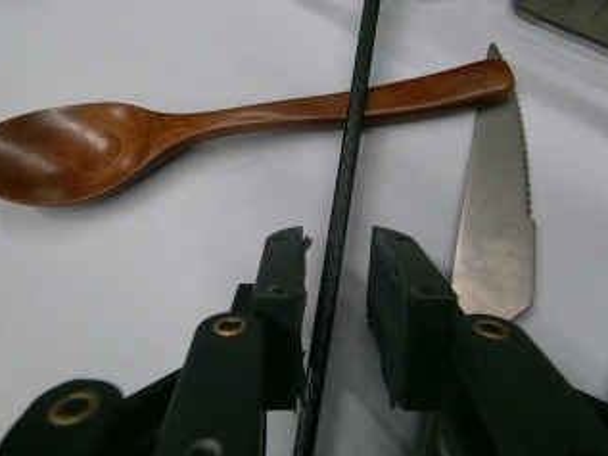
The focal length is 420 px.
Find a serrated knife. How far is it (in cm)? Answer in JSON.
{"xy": [493, 259], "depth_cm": 11.4}
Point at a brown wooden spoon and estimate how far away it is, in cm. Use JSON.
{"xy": [60, 156], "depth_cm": 14.1}
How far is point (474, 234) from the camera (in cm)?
11.8
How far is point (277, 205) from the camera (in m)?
0.13
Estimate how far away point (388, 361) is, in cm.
8.0
